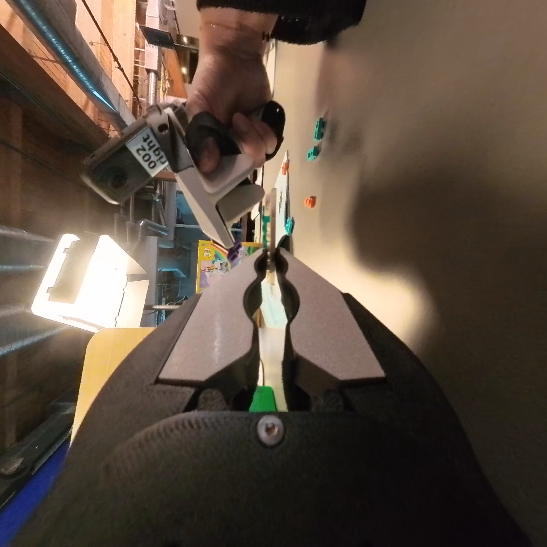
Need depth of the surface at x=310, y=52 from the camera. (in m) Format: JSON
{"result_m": 0.237}
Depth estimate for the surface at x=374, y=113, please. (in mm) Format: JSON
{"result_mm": 122}
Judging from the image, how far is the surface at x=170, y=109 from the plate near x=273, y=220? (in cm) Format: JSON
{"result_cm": 17.5}
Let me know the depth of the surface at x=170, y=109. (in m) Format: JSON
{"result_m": 0.210}
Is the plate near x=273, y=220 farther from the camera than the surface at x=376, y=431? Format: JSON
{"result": true}
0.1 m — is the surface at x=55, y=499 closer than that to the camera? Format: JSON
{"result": true}
